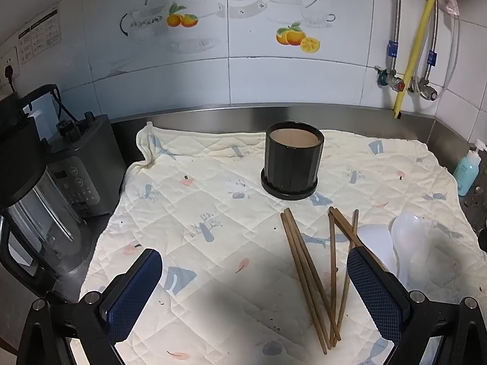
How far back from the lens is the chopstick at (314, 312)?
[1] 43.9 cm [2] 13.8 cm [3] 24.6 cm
[3] 24.6 cm
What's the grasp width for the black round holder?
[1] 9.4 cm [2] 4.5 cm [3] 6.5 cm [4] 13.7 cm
[1] 9.4 cm
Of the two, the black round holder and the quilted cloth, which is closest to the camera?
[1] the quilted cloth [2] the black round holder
[1] the quilted cloth
